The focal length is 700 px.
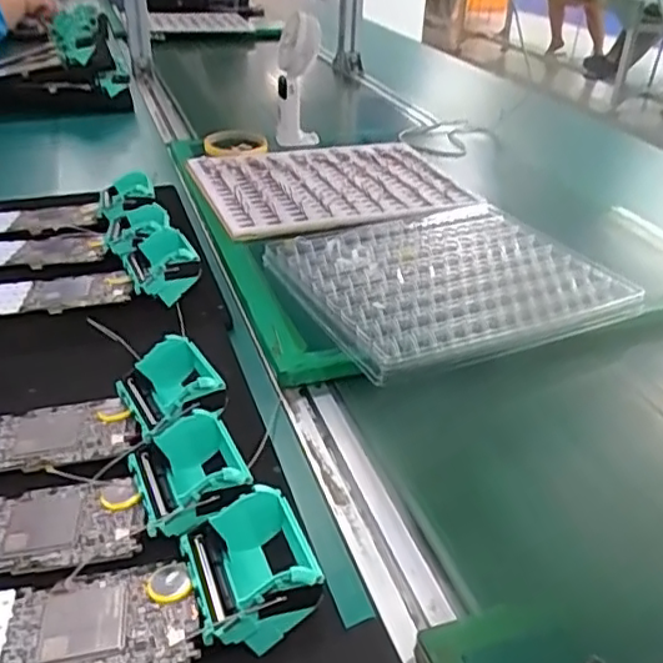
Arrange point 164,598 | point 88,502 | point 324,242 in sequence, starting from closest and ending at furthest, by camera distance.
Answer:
point 164,598 < point 88,502 < point 324,242

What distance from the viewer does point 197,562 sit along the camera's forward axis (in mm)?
366

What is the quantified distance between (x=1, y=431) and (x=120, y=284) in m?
0.218

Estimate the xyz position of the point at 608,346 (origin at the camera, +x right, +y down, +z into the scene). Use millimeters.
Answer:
(242, 13, 605)

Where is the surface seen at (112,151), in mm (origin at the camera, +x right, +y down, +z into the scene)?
(-420, -346, 1337)

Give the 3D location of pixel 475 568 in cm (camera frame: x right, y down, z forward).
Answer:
(11.5, 18.9, 55.5)

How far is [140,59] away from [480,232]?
1.552 metres

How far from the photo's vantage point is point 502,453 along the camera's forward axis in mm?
561

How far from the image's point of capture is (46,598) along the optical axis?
1.224 feet

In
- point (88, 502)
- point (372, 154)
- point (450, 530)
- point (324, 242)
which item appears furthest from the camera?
point (372, 154)

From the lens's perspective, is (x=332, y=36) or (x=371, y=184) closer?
(x=371, y=184)

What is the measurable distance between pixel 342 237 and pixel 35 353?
32.6 centimetres

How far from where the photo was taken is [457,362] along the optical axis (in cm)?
56.0

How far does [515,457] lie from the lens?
563 mm

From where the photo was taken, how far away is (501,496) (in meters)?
0.558

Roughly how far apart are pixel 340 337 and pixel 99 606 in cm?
28.9

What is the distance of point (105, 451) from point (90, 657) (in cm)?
15.1

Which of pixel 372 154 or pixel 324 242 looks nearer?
pixel 324 242

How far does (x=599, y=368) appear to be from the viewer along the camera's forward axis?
595 mm

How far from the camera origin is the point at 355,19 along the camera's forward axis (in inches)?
64.79

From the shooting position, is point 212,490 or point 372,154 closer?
point 212,490

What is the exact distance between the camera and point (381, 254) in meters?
0.711

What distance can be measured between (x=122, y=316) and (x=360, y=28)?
1.292 m
